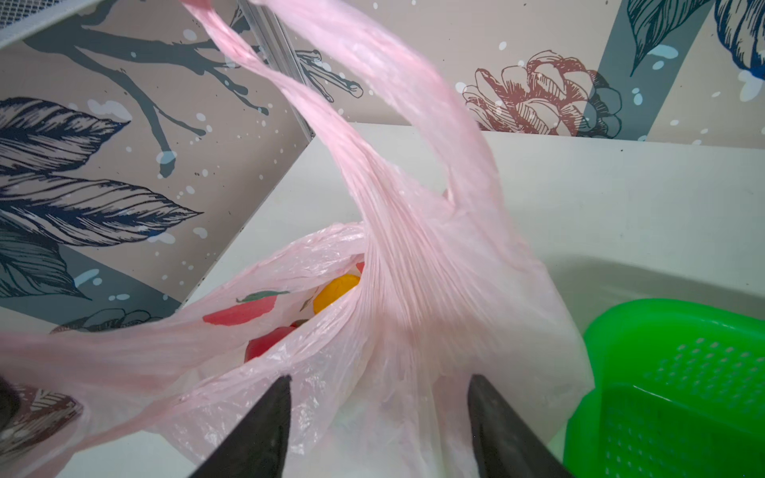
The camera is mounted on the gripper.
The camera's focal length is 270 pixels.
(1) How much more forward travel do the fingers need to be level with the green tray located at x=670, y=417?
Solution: About 7.9cm
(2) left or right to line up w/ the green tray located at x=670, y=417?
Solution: Right
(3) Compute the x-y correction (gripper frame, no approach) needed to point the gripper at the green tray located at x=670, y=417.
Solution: Right: 24.7cm, then down: 14.3cm
